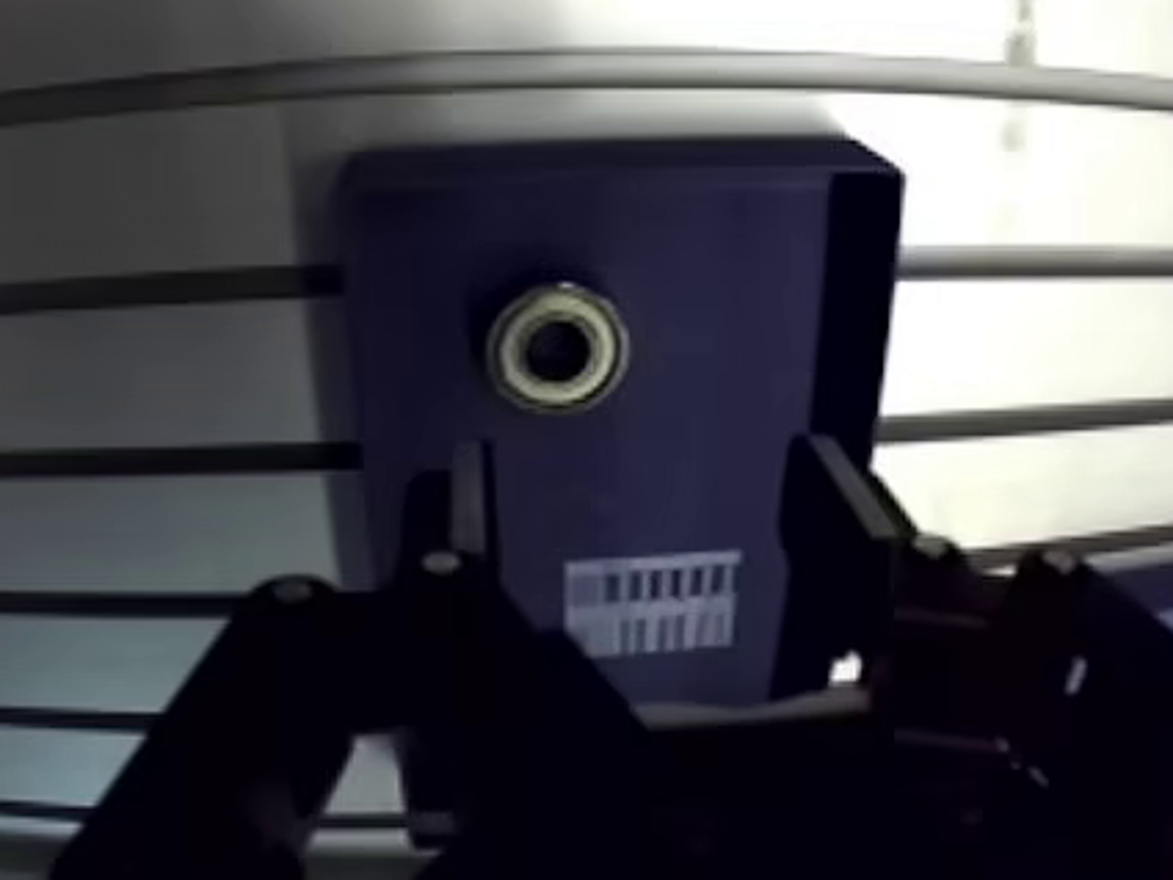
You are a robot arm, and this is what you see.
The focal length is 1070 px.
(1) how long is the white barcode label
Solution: 5.1 cm
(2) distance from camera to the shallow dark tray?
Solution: 25.2 cm
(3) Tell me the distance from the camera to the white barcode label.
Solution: 29.5 cm
